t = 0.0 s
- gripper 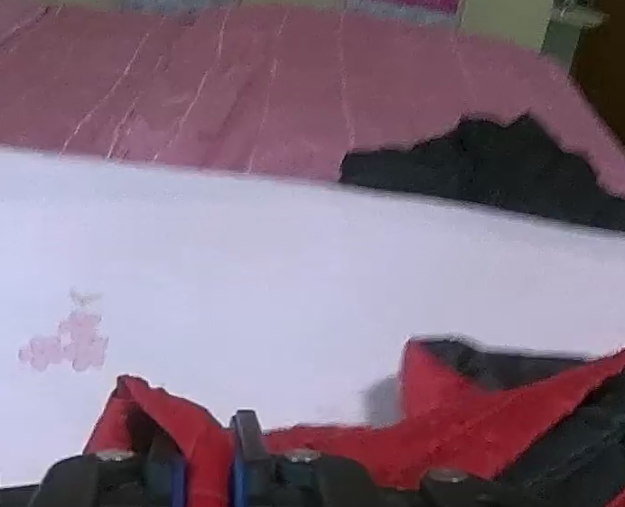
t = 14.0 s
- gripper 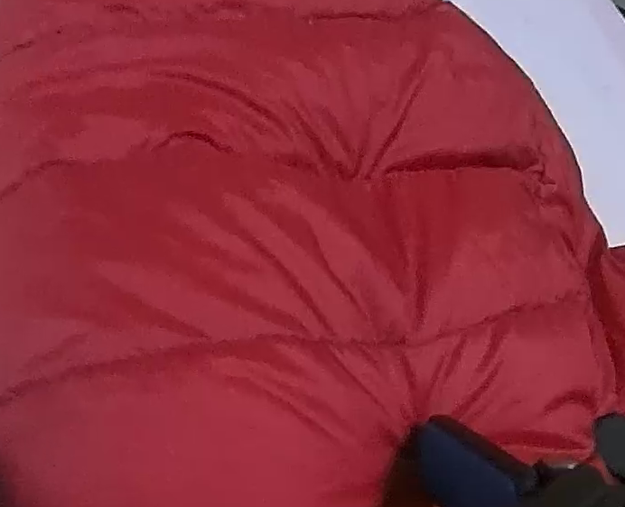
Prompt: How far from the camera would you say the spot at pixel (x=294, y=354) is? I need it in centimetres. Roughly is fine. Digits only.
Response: 12

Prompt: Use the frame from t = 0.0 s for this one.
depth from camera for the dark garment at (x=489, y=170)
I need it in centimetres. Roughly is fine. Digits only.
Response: 93

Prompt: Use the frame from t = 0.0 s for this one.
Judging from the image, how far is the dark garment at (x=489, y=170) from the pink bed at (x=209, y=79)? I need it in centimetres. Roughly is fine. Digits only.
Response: 56

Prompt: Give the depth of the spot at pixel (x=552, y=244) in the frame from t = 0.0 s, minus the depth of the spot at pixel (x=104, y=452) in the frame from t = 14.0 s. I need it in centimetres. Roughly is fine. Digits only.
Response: 33

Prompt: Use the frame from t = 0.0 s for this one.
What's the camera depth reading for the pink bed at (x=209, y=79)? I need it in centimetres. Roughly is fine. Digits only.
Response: 121

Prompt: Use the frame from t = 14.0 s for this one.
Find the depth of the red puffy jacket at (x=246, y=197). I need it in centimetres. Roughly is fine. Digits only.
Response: 13

